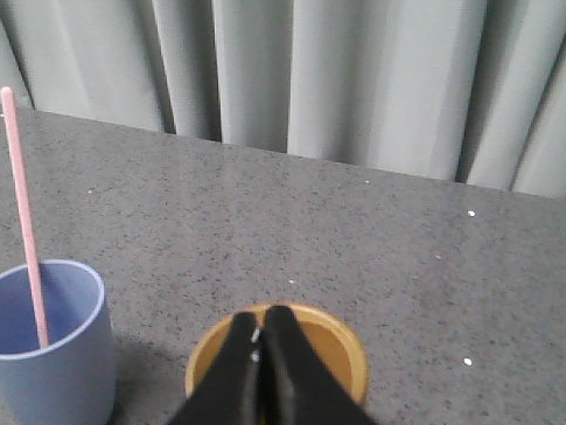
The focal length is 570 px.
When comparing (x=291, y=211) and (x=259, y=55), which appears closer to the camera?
(x=291, y=211)

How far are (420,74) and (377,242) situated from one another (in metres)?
0.17

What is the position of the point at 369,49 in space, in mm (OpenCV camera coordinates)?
(88, -167, 590)

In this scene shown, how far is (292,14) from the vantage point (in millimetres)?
599

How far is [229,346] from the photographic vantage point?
0.10 metres

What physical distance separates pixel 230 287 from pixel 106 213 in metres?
0.17

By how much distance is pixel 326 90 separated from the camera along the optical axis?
2.002 ft

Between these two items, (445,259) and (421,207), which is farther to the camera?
(421,207)

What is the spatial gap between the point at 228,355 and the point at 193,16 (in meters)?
0.60

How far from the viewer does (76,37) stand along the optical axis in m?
0.66

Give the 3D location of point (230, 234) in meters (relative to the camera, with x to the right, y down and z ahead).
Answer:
(-0.050, 0.020, 0.542)

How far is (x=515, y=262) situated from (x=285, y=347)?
0.46 meters

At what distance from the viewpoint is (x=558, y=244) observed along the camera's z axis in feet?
1.72

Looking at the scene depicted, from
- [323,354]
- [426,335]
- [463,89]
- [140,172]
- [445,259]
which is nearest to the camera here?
[323,354]

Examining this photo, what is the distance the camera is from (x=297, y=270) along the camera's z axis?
19.66 inches

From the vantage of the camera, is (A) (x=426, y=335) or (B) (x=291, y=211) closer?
(A) (x=426, y=335)

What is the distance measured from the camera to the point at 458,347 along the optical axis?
0.43 meters

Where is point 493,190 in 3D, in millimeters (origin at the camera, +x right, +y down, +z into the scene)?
(211, -22, 591)

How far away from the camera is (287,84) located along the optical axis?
658 mm

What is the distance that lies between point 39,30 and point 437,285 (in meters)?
0.55

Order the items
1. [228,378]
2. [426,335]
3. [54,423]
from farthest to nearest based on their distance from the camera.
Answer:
[426,335], [54,423], [228,378]

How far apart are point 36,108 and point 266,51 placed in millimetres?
344

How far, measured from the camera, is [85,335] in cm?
30.9
